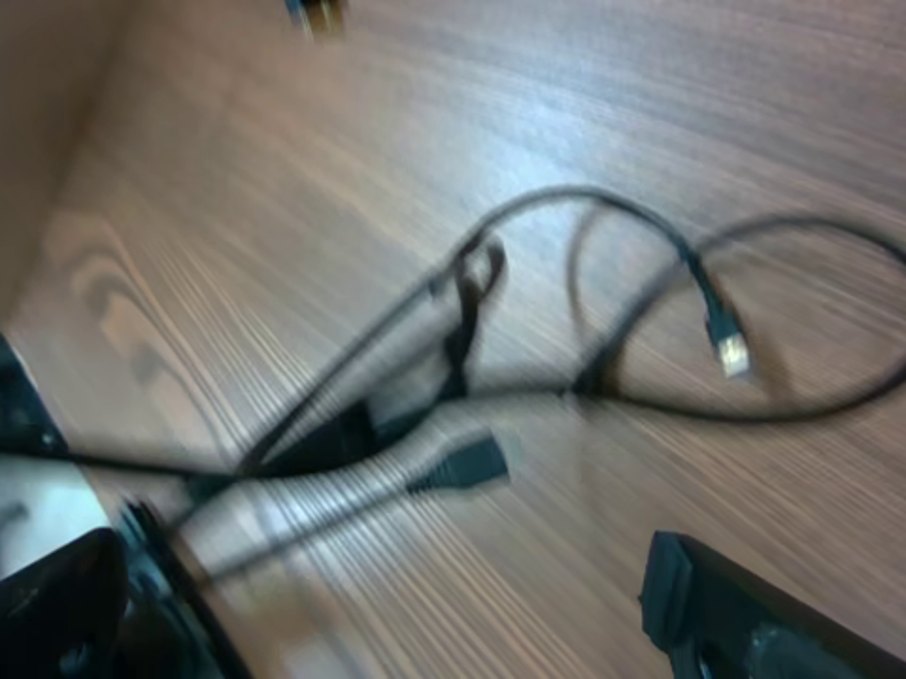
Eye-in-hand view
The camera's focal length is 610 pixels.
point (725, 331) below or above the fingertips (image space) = above
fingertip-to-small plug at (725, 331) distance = 28 cm
